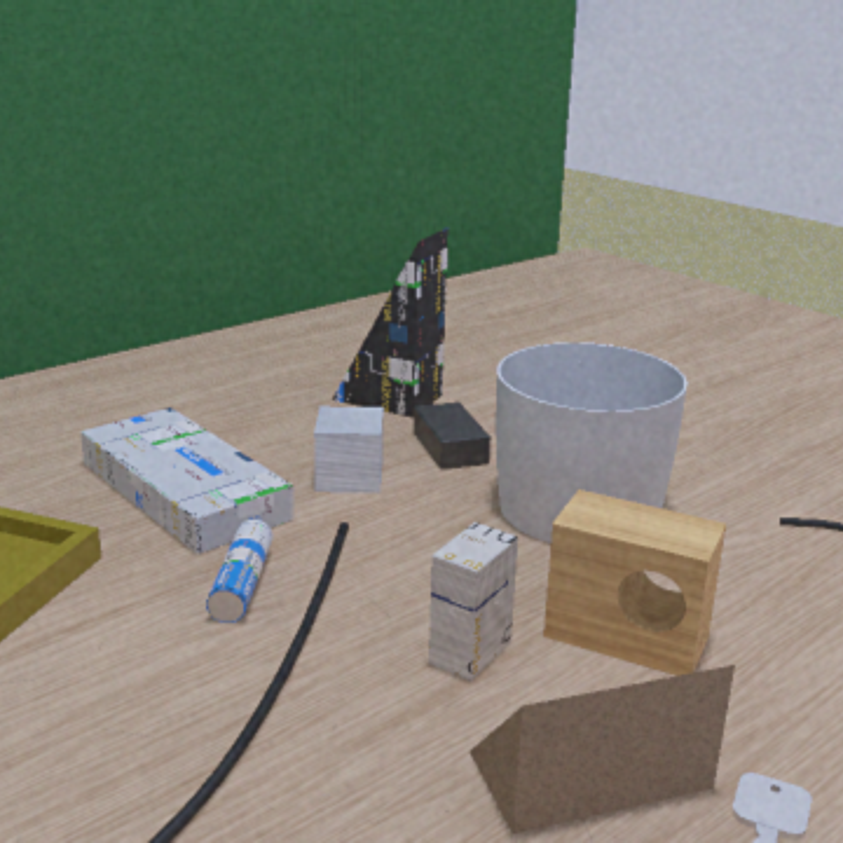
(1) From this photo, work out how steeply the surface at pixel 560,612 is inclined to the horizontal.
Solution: 90 deg
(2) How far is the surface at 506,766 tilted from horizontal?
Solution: 90 deg
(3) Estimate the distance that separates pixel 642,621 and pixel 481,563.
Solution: 8 cm
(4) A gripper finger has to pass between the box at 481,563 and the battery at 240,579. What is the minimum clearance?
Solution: 9 cm
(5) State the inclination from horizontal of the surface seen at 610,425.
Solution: 90 deg
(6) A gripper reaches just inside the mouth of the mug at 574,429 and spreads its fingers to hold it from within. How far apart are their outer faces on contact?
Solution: 10 cm
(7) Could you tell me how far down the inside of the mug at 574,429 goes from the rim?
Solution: 7 cm
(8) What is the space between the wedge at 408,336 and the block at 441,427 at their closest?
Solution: 2 cm
